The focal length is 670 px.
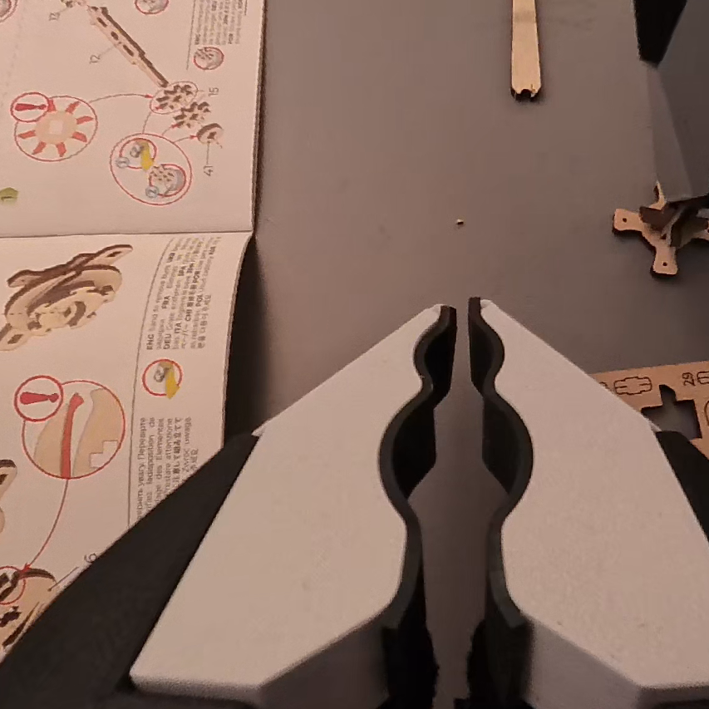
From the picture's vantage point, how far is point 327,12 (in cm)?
21.2

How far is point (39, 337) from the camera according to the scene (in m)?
0.170

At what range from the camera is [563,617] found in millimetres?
67

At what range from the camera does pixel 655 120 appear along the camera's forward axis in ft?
0.411

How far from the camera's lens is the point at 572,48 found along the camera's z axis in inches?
7.80

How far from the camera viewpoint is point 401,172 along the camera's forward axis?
0.630 ft

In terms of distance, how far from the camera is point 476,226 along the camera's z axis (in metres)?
0.184

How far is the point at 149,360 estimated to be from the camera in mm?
164
